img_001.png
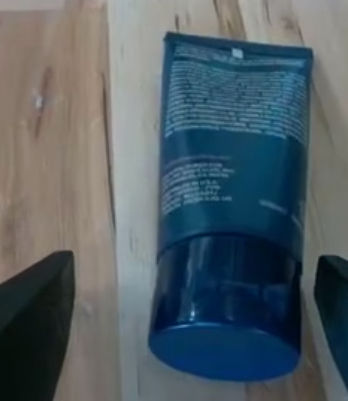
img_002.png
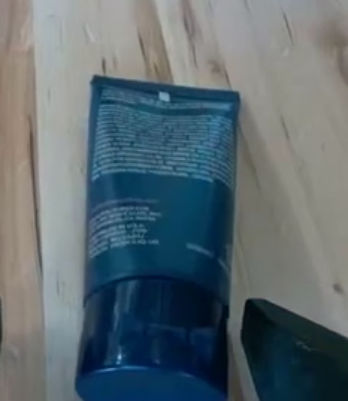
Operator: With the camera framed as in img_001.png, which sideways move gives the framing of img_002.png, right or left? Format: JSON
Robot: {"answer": "right"}
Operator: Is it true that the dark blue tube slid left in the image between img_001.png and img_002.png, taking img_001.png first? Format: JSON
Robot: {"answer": "yes"}
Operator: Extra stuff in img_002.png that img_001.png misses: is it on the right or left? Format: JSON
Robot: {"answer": "right"}
